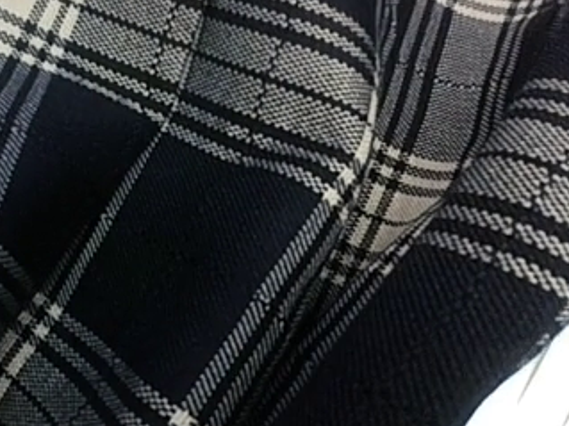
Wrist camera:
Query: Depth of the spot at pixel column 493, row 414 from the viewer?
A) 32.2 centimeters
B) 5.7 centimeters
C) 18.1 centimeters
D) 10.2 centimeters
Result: C
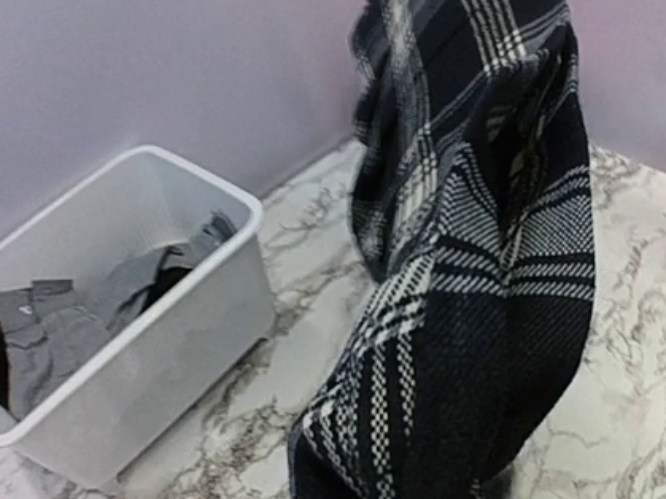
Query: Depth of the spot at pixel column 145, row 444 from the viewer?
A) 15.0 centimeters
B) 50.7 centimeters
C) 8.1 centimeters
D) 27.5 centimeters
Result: B
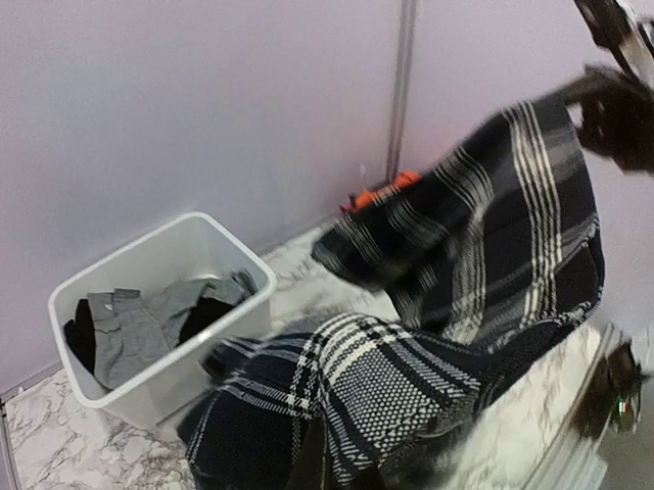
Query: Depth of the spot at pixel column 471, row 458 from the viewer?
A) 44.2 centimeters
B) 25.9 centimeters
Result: A
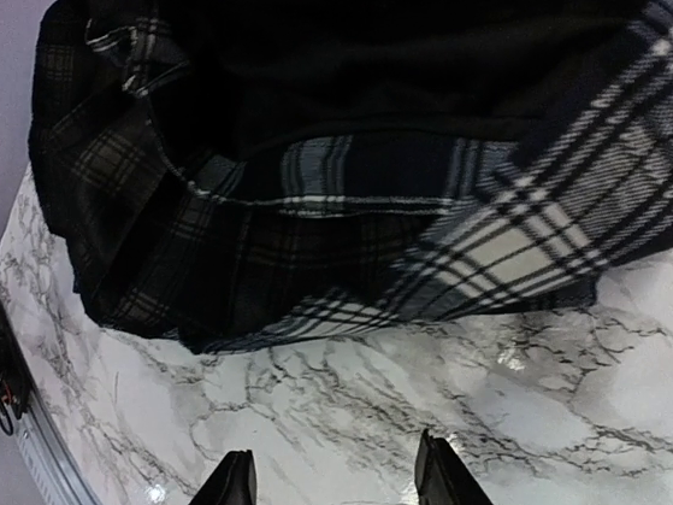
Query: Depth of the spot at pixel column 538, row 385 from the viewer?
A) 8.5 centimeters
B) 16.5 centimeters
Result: B
